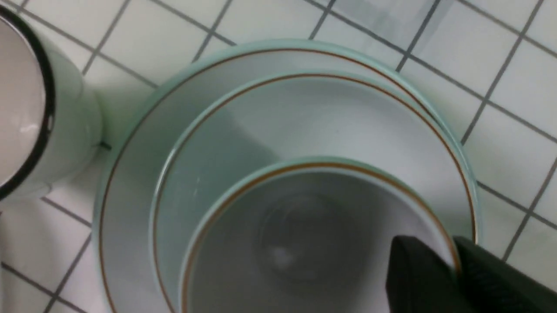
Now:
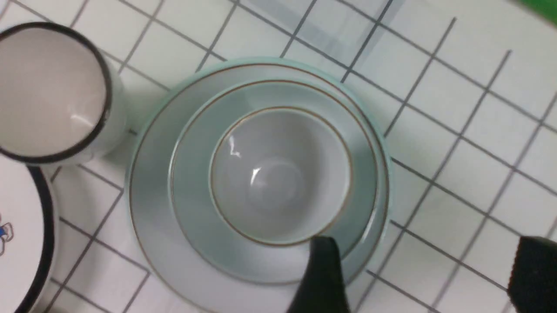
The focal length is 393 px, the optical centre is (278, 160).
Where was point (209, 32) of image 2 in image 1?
[211, 7]
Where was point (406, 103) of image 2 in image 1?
[488, 101]
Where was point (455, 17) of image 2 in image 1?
out of view
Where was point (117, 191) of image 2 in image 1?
[88, 229]
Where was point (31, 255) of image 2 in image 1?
out of view
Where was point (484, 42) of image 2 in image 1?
out of view
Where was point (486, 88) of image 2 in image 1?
out of view
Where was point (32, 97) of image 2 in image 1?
out of view
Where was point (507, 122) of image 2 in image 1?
out of view
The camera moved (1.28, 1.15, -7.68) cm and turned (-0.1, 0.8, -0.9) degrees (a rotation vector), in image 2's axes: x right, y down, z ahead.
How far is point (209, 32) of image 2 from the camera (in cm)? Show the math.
In image 1: (211, 7)
Lens distortion: small
With the camera's turn undone = (211, 7) rotated by (0.1, -0.8, 0.9) degrees = (208, 5)
Parallax in y = 5 - 32 = -27 px
Pixels from centre = 5 - 160 = -155 px
Depth = (focal length * move down - pixels from centre * move ahead) / parallax = (393 * 1.15 - (-155) * (-7.68)) / (-27) = (451.95 - 1190.4) / (-27) = -738.45 / (-27) = 27.4 cm
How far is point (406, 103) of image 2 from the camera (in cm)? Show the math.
In image 1: (488, 101)
Lens distortion: small
With the camera's turn undone = (488, 101) rotated by (0.1, -0.8, 0.9) degrees = (482, 104)
Parallax in x = 482 - 406 = 76 px
Pixels from centre = 482 - 278 = 204 px
Depth = (focal length * move right - pixels from centre * move ahead) / parallax = (393 * 1.28 - 204 * (-7.68)) / 76 = (503.04 - (-1566.72)) / 76 = 2069.76 / 76 = 27.2 cm
